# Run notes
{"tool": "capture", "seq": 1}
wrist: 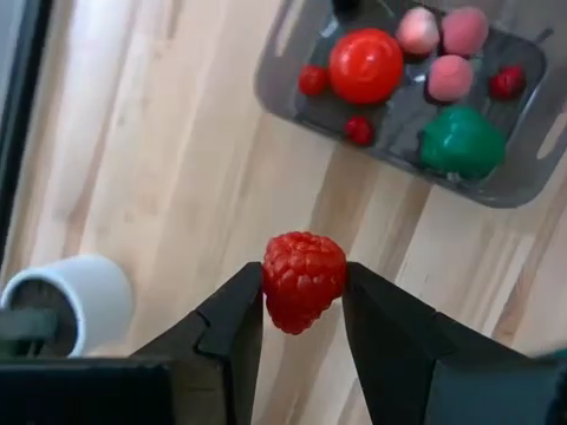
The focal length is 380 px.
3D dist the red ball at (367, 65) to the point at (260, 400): 31.8 centimeters
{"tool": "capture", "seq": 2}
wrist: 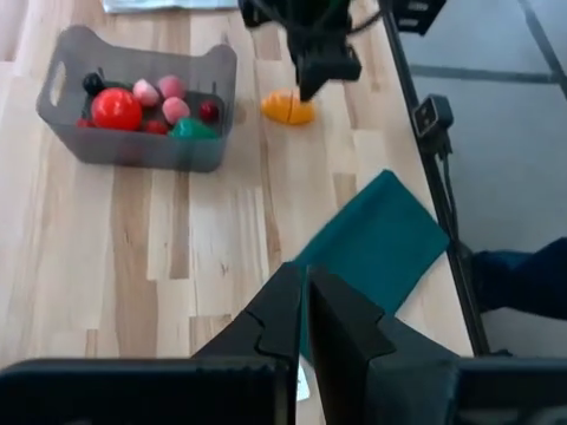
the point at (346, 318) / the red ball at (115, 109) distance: 43.3 centimeters
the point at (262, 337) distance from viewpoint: 6.3 centimeters
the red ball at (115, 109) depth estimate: 42.9 centimeters
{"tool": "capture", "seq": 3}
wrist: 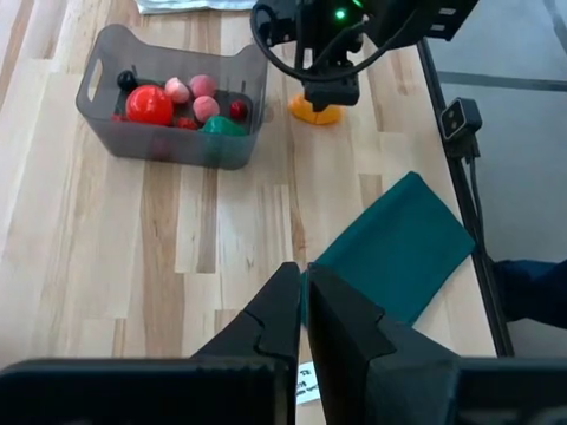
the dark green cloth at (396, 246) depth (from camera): 45.9 centimeters
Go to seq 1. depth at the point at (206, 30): 35.0 centimeters
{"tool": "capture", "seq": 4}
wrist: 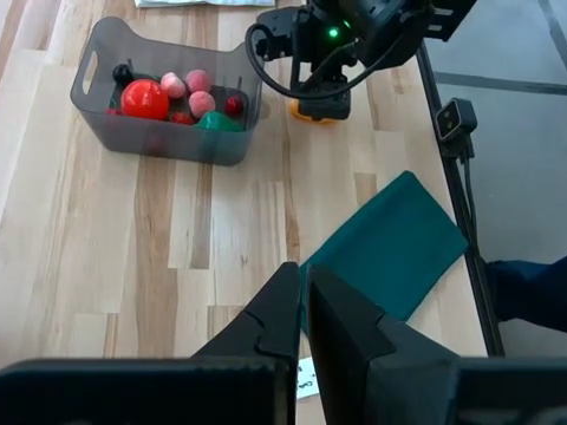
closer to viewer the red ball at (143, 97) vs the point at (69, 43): the red ball at (143, 97)
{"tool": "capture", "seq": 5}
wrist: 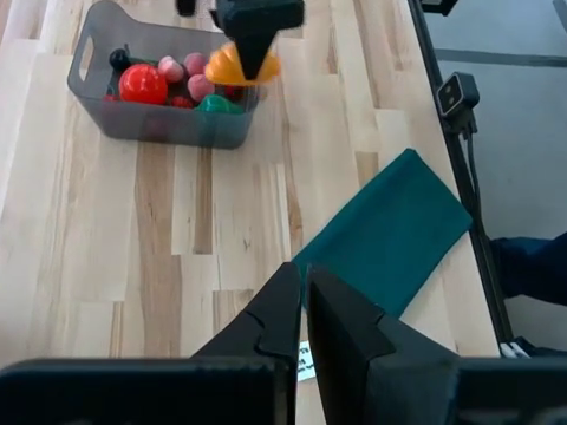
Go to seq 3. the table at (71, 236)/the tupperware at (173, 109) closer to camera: the table
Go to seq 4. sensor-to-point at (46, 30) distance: 50.9 centimeters
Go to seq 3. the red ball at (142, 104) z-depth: 44.3 centimeters
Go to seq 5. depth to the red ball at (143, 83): 43.4 centimeters
